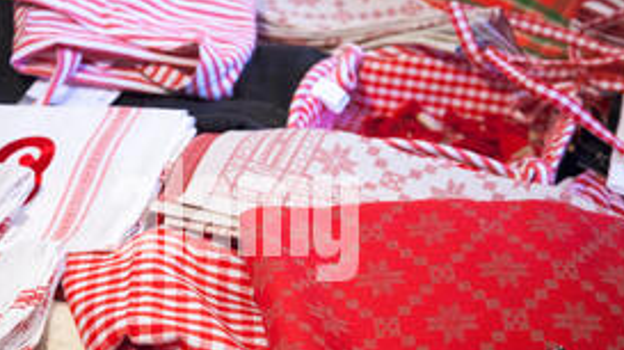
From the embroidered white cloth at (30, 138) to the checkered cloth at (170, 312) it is 25.9 centimetres.
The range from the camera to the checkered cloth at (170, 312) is 89.3 centimetres.
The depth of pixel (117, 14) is 118.3 centimetres.
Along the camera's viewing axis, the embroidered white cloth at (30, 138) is 108.4 centimetres out.
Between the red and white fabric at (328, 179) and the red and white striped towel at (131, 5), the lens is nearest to the red and white fabric.
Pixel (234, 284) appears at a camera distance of 95.5 centimetres.
